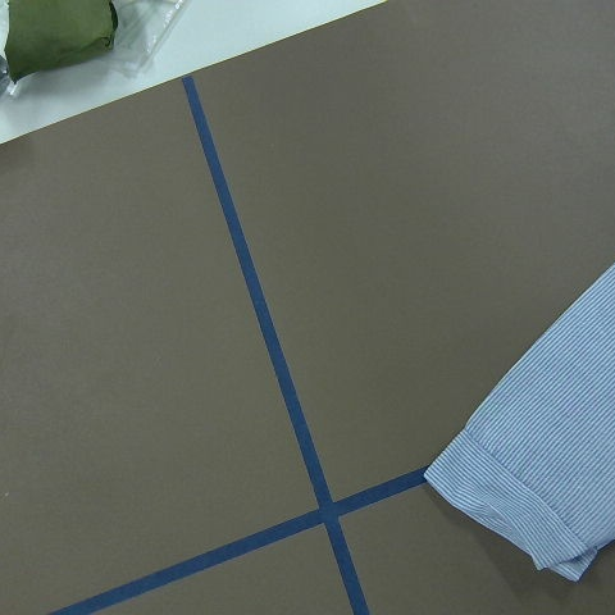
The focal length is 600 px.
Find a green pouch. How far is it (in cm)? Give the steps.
Location: (53, 32)
Edge pixels: (7, 40), (113, 40)
Span in pixels = 113 - 7 = 106 px
Actual span: about 11.4 cm
Distance = focal length * actual span / span in pixels = 600 * 11.4 / 106 = 64.5 cm
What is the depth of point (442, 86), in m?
0.507
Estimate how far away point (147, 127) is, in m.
0.521
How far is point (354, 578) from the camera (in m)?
0.393
